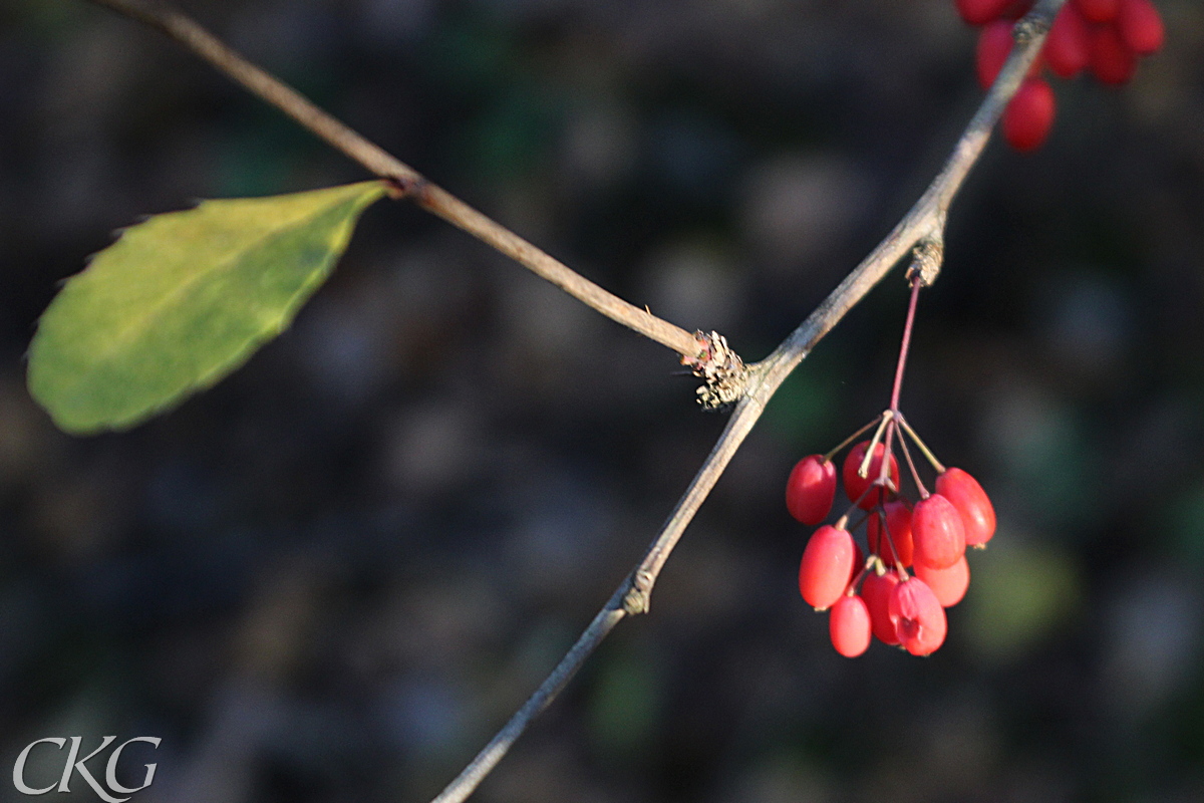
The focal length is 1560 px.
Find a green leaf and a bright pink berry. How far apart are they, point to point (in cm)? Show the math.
Green leaf: pixel (186, 303), depth ~ 15.6 cm
Bright pink berry: pixel (826, 566), depth ~ 20.3 cm
Offset in the image plane ~ 7.7 cm
Depth offset = 20.3 - 15.6 = 4.7 cm
Distance = sqrt(offset in the image plane**2 + depth offset**2) = sqrt(7.7**2 + 4.7**2) = 9.0 cm
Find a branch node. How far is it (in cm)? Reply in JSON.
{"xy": [717, 371], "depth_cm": 17.5}
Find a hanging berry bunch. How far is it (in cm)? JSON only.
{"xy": [887, 532], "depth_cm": 21.0}
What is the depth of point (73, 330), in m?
0.157
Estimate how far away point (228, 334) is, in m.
0.152
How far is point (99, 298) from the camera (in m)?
0.158
